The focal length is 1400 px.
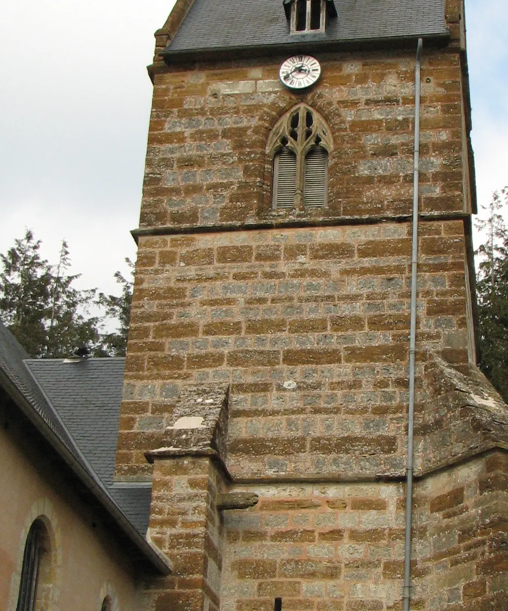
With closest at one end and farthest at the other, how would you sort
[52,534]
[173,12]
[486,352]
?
[52,534], [173,12], [486,352]

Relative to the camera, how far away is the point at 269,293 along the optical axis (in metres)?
17.1

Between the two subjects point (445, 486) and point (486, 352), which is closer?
point (445, 486)

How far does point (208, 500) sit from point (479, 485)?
2880 mm

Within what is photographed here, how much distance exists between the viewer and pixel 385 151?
17.7 meters

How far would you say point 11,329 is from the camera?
137 ft

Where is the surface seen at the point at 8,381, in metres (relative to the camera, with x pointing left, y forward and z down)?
(1.95, 11.31, 0.60)

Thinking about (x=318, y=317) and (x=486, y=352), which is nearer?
(x=318, y=317)

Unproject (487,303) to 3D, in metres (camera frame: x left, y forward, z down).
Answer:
(-6.06, 36.24, -0.05)

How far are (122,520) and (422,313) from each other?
15.9 feet

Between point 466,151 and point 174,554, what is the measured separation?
814 centimetres

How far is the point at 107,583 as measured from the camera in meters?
14.1

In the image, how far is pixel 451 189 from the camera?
56.7 ft

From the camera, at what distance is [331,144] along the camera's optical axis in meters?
18.0

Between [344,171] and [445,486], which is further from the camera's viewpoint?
[344,171]

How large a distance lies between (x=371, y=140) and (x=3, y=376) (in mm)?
7985

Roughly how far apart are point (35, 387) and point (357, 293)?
4180 mm

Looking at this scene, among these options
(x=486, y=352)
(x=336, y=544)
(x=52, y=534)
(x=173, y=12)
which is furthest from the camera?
(x=486, y=352)

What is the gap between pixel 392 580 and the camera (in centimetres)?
1515

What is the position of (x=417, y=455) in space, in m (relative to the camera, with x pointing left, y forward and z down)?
(-1.82, 15.62, 1.66)

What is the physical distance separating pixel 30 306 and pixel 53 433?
103 ft

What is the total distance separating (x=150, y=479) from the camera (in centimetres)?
1643

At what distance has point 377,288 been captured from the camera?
1687 cm
